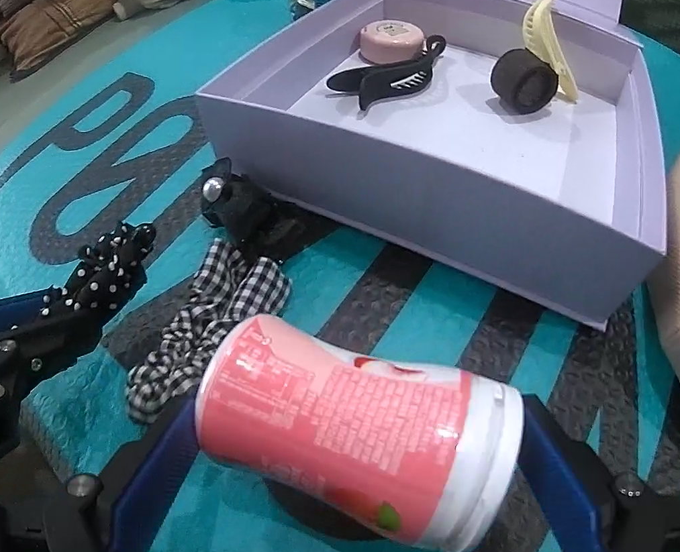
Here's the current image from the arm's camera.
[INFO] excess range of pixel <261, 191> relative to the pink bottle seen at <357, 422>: 9.9cm
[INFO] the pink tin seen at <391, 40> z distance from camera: 26.4cm
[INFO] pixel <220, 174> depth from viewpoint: 18.9cm
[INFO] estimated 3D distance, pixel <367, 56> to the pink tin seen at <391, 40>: 2.3cm
